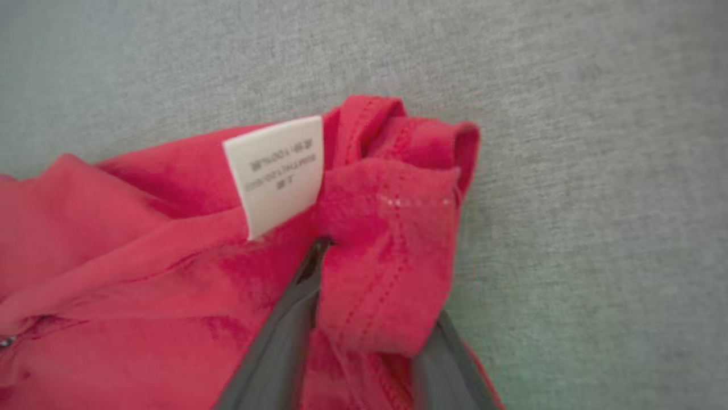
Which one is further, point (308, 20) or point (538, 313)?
point (308, 20)

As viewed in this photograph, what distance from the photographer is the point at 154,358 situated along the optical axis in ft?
0.374

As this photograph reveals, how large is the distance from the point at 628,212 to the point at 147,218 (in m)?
0.158

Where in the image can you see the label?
[277, 170]

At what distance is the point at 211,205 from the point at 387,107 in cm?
7.6

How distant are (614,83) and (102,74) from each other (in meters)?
0.220

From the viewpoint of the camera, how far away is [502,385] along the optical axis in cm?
7.9

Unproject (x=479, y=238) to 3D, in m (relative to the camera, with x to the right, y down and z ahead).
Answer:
(0.035, 0.010, 0.084)

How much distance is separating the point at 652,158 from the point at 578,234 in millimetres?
30

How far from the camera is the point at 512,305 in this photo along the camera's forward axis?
0.080 m

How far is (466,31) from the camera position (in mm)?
91

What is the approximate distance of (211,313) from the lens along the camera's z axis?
10.0 cm

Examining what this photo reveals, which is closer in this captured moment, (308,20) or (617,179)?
(617,179)

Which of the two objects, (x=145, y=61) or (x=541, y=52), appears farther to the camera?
(x=145, y=61)

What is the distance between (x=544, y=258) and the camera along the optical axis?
0.079 m

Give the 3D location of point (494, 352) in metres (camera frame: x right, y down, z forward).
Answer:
(0.038, 0.043, 0.080)

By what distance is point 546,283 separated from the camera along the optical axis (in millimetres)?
79

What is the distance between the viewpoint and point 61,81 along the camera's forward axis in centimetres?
15.1
